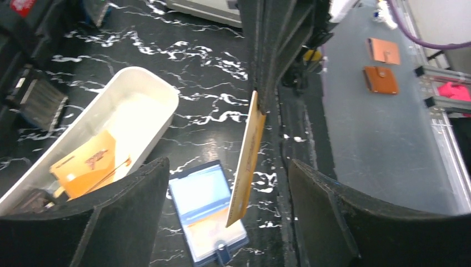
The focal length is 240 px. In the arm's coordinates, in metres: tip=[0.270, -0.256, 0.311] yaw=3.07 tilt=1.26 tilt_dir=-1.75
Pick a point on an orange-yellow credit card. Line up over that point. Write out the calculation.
Orange-yellow credit card: at (255, 119)
Going straight down, the gripper lands at: (173, 203)
Gap right in the image ≈ 0.020 m
Gap up in the image ≈ 0.032 m
Image right, in the arm's axes = (cos(yaw), sin(yaw)) = (cos(3.07), sin(3.07)) = (-0.997, 0.072)
Image up, in the arm's axes = (-sin(yaw), cos(yaw)) = (-0.072, -0.997)
Move = gap right * image right + gap up * image up = 0.020 * (-0.997, 0.072) + 0.032 * (-0.072, -0.997) = (-0.022, -0.030) m
Goal = tip + move = (0.270, -0.256) + (-0.022, -0.030) = (0.248, -0.286) m
Distance to move = sqrt((-0.022)^2 + (-0.030)^2) = 0.037 m
Already lined up (within 0.02 m)? 0.037 >= 0.02, so no
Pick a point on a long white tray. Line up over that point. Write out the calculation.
Long white tray: at (138, 98)
Going straight down, the gripper lands at: (173, 203)
Gap right in the image ≈ -0.080 m
Gap up in the image ≈ 0.183 m
Image right, in the arm's axes = (cos(yaw), sin(yaw)) = (cos(3.07), sin(3.07)) = (-0.997, 0.072)
Image up, in the arm's axes = (-sin(yaw), cos(yaw)) = (-0.072, -0.997)
Move = gap right * image right + gap up * image up = -0.080 * (-0.997, 0.072) + 0.183 * (-0.072, -0.997) = (0.067, -0.188) m
Goal = tip + move = (0.270, -0.256) + (0.067, -0.188) = (0.337, -0.444) m
Distance to move = sqrt(0.067^2 + (-0.188)^2) = 0.200 m
Already lined up (within 0.02 m)? 0.200 >= 0.02, so no
